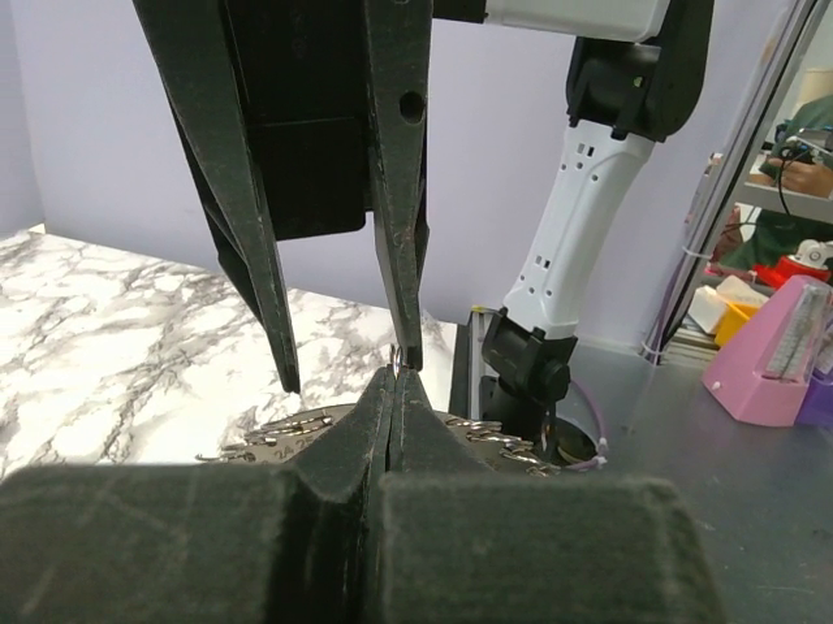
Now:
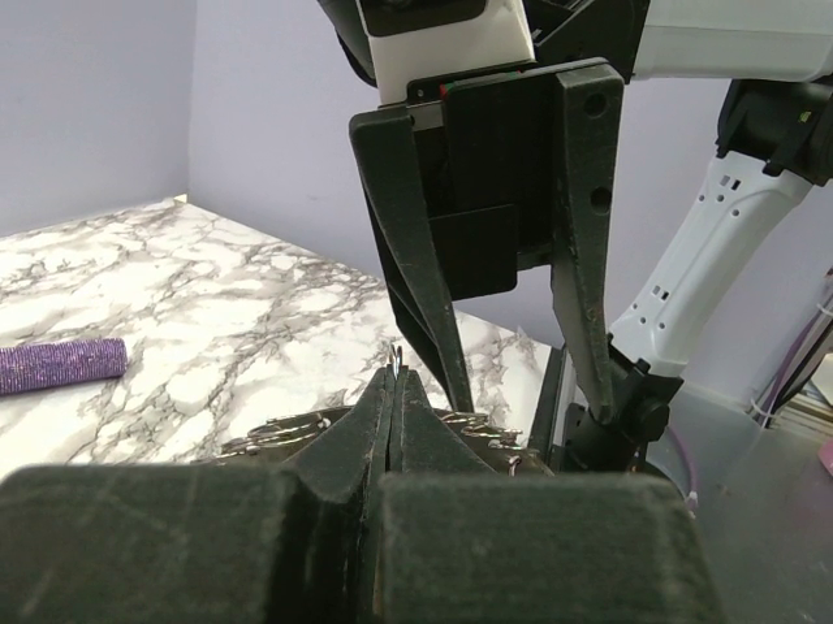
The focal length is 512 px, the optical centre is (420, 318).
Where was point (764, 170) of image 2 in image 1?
[612, 135]
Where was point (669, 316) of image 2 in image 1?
[554, 282]
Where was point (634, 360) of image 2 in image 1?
[530, 329]
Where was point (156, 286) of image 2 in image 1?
[23, 333]
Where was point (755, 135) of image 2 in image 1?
[599, 102]
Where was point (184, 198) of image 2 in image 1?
[41, 228]
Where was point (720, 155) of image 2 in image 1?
[572, 124]
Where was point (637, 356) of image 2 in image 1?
[532, 325]
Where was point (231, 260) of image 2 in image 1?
[108, 290]
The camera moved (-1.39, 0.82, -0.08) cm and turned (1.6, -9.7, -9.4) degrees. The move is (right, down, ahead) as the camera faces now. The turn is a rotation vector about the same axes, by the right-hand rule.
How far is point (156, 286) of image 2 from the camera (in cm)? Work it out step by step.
Same point in image 1: (23, 333)
Lens distortion: small
Corrected for the turn = (23, 333) rotated by (-1.6, 9.7, 9.4) degrees = (148, 293)
Disparity in x = 148 - 156 = -8 px, too small to triangulate
Depth ≈ 64.5 cm
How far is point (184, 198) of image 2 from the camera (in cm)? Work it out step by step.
Same point in image 1: (41, 228)
Lens distortion: small
Corrected for the turn = (41, 228) rotated by (-1.6, 9.7, 9.4) degrees = (178, 203)
Disparity in x = 178 - 184 = -6 px, too small to triangulate
Depth ≈ 92.7 cm
